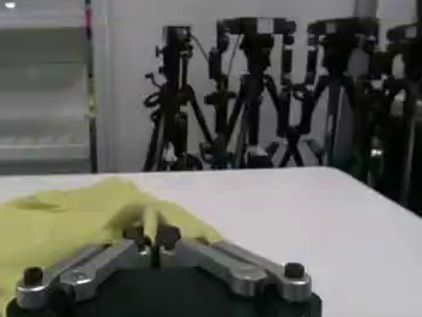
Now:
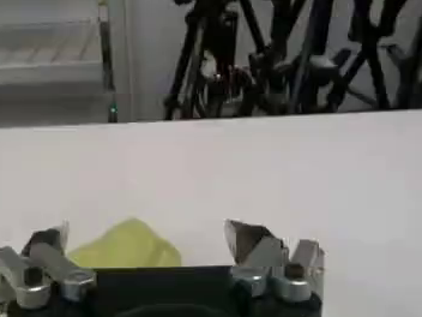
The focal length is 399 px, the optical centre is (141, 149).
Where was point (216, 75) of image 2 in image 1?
[174, 158]
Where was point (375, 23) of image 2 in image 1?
[294, 124]
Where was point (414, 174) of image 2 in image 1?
[263, 195]
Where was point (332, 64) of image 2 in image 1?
[265, 152]
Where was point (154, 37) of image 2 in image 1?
[129, 132]
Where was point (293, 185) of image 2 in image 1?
[197, 199]
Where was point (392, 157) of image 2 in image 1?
[255, 188]
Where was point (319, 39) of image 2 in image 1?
[251, 134]
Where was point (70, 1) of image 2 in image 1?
[64, 102]
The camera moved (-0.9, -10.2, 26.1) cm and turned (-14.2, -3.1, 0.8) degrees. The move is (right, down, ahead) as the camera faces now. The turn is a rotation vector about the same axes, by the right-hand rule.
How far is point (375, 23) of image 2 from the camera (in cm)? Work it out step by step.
Same point in image 1: (294, 124)
Lens distortion: small
With the camera's turn undone = (294, 124) rotated by (14.2, 3.1, -0.8) degrees = (327, 17)
Parallax in x = 327 - 375 = -48 px
Pixels from centre = 327 - 141 = 186 px
Depth = (focal length * move right - pixels from centre * move ahead) / parallax = (399 * (-0.9) - 186 * 26.1) / (-48) = (-359.1 - 4854.6) / (-48) = -5213.7 / (-48) = 108.6 cm
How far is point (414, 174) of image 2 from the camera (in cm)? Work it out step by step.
Same point in image 1: (263, 195)
Lens distortion: small
With the camera's turn undone = (263, 195) rotated by (14.2, 3.1, -0.8) degrees = (287, 94)
Parallax in x = 287 - 414 = -127 px
Pixels from centre = 287 - 141 = 146 px
Depth = (focal length * move right - pixels from centre * move ahead) / parallax = (399 * (-0.9) - 146 * 26.1) / (-127) = (-359.1 - 3810.6) / (-127) = -4169.7 / (-127) = 32.8 cm
